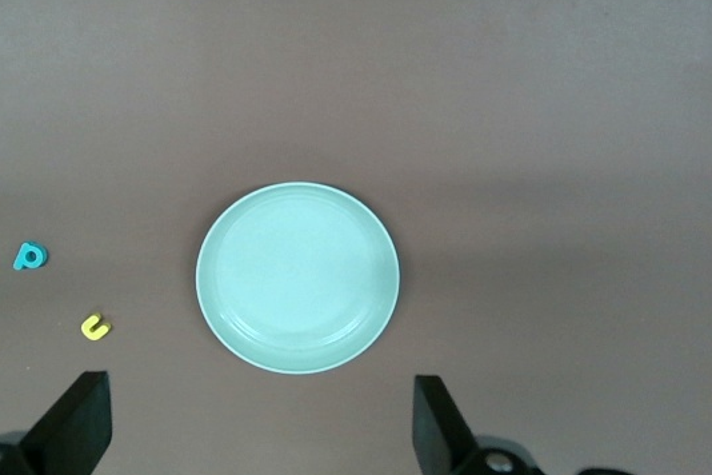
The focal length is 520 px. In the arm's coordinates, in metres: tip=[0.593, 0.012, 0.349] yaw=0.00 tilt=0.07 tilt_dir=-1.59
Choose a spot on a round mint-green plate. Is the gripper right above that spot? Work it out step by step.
Round mint-green plate: at (299, 262)
Spot straight below the gripper: (286, 196)
Gap right in the picture ≈ 0.012 m
Gap up in the picture ≈ -0.069 m
Picture right, in the arm's axes = (cos(yaw), sin(yaw)) = (cos(0.00), sin(0.00)) = (1.000, 0.000)
Picture up, in the arm's axes = (-sin(yaw), cos(yaw)) = (0.000, 1.000)
Move = gap right × picture right + gap up × picture up = 0.012 × (1.000, 0.000) + (-0.069) × (0.000, 1.000) = (0.012, -0.069) m
Target = tip + move = (0.593, 0.012) + (0.012, -0.069) = (0.605, -0.057) m
Distance to move = √(0.012² + (-0.069)²) = 0.070 m
Lined up (within 0.02 m)? 0.070 ≥ 0.02, so no
